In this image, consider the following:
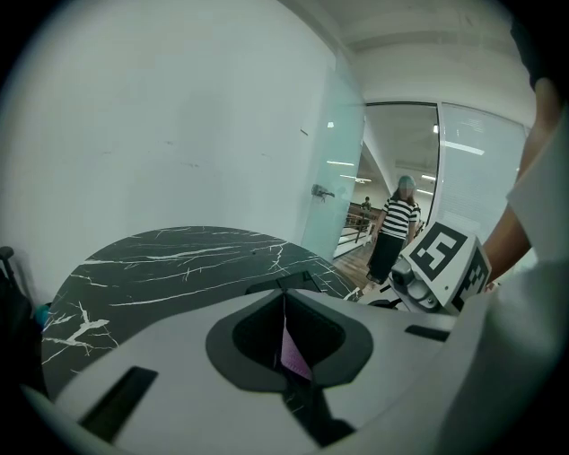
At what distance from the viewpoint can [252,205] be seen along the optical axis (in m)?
0.78

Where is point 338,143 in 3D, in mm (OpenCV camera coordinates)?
(521, -807, 1119)

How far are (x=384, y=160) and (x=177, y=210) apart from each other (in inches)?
168.46

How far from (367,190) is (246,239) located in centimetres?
435.5

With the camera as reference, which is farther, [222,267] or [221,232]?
[221,232]

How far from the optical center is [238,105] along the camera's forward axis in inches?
20.78

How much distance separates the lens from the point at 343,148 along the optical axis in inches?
46.86

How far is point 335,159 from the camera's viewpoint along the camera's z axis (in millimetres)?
1153

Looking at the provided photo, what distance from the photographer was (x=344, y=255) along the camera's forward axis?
2794 mm

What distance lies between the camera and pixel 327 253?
1595mm

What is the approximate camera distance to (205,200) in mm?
592

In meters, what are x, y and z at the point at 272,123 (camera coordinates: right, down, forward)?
(-0.071, -0.618, 0.682)

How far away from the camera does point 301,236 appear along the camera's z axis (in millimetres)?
1161

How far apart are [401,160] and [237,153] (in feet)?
15.83

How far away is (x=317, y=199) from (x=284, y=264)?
60.1cm

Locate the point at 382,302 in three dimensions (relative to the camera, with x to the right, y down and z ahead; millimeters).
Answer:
(123, 95, 136)

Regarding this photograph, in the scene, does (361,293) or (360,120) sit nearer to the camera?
(361,293)

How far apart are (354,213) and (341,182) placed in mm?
2751

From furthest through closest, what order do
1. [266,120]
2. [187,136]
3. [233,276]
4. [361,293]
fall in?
[266,120] → [187,136] → [361,293] → [233,276]

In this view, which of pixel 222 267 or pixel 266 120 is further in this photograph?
pixel 266 120

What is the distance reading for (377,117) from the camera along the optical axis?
1.73m

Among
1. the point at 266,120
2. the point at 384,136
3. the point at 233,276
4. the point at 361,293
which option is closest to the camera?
the point at 233,276

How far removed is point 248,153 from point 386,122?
9.609 feet
